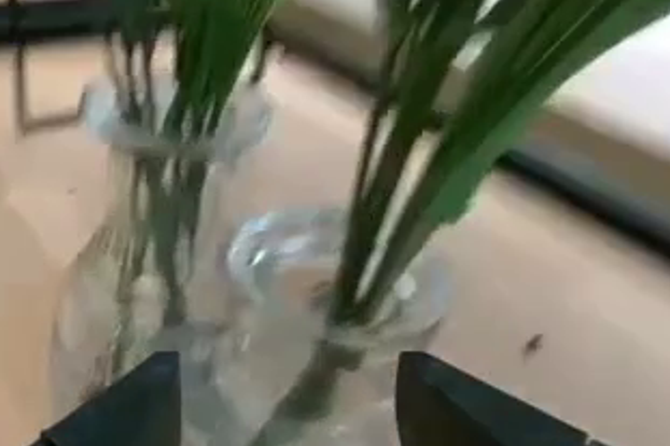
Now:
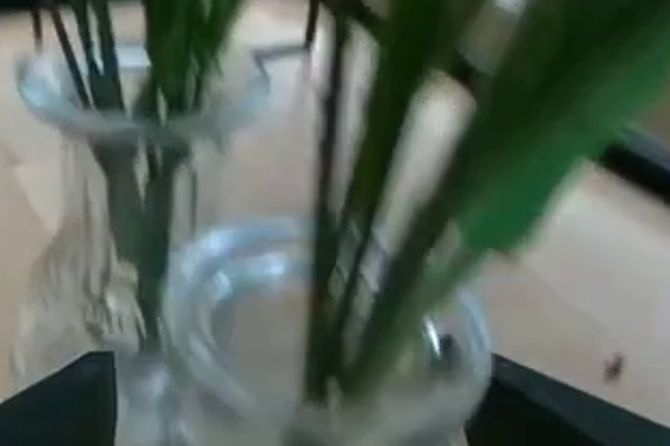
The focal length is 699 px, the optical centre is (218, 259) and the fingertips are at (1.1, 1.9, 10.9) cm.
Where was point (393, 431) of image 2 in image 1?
[388, 345]
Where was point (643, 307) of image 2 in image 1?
[553, 293]
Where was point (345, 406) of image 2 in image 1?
[358, 326]
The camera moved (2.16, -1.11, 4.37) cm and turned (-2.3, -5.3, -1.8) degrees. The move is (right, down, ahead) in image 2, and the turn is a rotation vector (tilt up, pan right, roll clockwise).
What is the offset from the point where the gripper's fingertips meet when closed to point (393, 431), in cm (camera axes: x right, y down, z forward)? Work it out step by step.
Same point in image 1: (388, 345)
Lens distortion: small
With the camera's turn undone = (388, 345) rotated by (2.3, 5.3, 1.8) degrees = (455, 325)
Parallax in y = 325 - 431 = -106 px
Pixels from centre = 325 - 259 = 66 px
Depth = (focal length * move down - pixels from centre * move ahead) / parallax = (699 * (-1.11) - 66 * 4.37) / (-106) = (-775.89 - 288.42) / (-106) = -1064.31 / (-106) = 10.0 cm
Right of the camera = (x - centre x) * depth / focal length = (393 - 218) * 10.0 / 699 = 2.5 cm
Down from the camera = (y - centre y) * depth / focal length = (431 - 259) * 10.0 / 699 = 2.5 cm
Offset = (right, down, depth) - fingertips = (2.5, 2.5, 10.0) - (1.1, 1.9, 10.9) = (1.4, 0.6, -0.9) cm
If I closed now, would that point be between the fingertips? yes
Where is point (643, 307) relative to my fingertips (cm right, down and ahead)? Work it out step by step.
Same point in image 1: (553, 293)
Lens distortion: small
With the camera's turn undone = (553, 293) rotated by (2.3, 5.3, 1.8) degrees = (635, 278)
Parallax in y = 278 - 307 = -29 px
Pixels from centre = 278 - 259 = 19 px
Depth = (focal length * move down - pixels from centre * move ahead) / parallax = (699 * (-1.11) - 19 * 4.37) / (-29) = (-775.89 - 83.03) / (-29) = -858.92 / (-29) = 29.6 cm
Right of the camera ~ 18.2 cm
Down from the camera ~ 2.0 cm
Offset = (right, down, depth) - fingertips = (18.2, 2.0, 29.6) - (1.1, 1.9, 10.9) = (17.1, 0.1, 18.7) cm
If I closed now, would that point be between the fingertips? no
